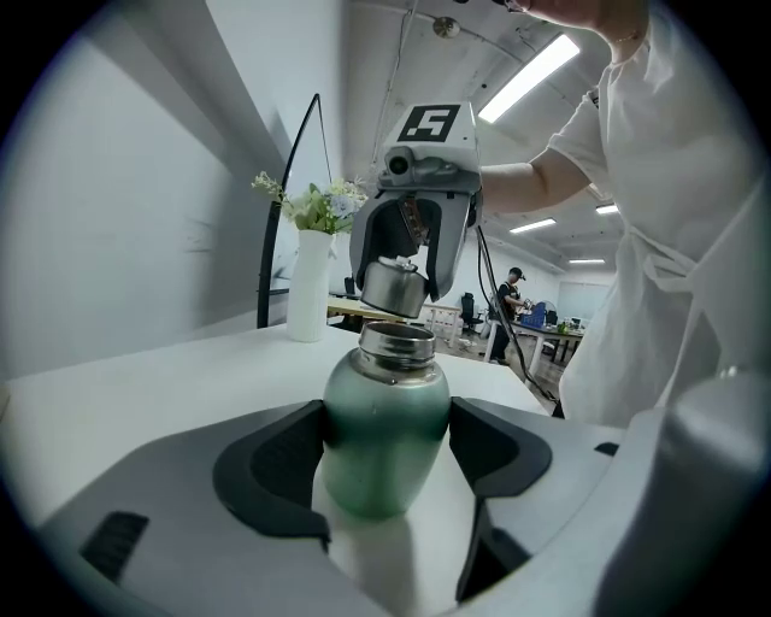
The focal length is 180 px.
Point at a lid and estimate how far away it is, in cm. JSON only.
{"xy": [395, 285], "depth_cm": 12.0}
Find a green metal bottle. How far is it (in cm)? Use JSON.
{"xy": [382, 434], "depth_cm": 8.1}
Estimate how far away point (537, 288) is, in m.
4.256
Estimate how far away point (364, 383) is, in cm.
8.7
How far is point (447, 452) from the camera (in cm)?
14.5
